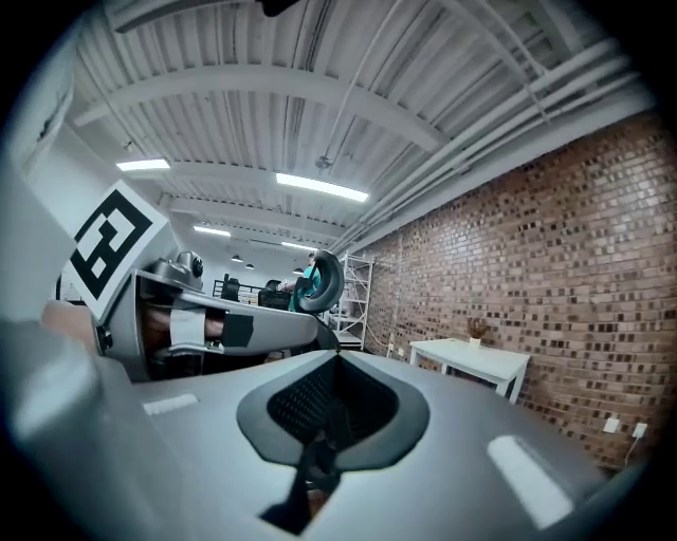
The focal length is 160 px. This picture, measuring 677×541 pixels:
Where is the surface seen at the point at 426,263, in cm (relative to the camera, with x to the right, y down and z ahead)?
(117.1, -10.6, 200.3)

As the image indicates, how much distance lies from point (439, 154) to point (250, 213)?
4226mm

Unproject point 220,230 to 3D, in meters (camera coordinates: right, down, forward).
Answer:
(-3.589, -1.219, 4.050)

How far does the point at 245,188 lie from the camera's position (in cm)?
298.2

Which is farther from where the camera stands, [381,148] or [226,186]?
[226,186]

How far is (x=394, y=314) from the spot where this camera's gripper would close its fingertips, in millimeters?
2600

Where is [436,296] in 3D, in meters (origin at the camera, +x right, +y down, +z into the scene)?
(1.169, 0.304, 1.759)

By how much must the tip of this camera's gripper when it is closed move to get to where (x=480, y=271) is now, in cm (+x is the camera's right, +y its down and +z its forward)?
(138.3, -5.7, 115.9)

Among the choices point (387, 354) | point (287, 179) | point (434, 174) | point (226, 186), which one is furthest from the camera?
point (226, 186)

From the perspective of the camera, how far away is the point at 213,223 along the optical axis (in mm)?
4434

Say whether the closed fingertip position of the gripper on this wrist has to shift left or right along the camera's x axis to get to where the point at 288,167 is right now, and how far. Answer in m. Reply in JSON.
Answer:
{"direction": "left", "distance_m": 0.870}

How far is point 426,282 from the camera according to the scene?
1.950 metres

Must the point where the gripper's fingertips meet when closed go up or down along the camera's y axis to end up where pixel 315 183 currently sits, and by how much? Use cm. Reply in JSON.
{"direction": "up", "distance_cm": 116.5}

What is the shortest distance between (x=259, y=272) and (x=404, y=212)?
4.593 meters

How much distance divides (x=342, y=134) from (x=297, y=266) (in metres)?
4.151

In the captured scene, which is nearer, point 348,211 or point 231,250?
point 348,211

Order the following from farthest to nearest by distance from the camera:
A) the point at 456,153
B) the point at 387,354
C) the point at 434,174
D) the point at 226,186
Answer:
the point at 226,186
the point at 387,354
the point at 434,174
the point at 456,153

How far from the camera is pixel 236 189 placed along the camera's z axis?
3014 millimetres

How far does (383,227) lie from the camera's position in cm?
326.9

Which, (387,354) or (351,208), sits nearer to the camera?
(387,354)

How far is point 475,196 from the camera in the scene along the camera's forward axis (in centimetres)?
136.4

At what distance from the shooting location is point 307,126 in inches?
61.33

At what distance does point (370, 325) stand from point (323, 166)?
2.840 metres

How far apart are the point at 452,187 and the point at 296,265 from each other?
15.291 feet

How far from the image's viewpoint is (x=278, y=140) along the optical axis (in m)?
1.771

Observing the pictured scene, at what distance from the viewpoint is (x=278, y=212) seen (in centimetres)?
397.8

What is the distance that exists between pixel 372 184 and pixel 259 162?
1.981 meters
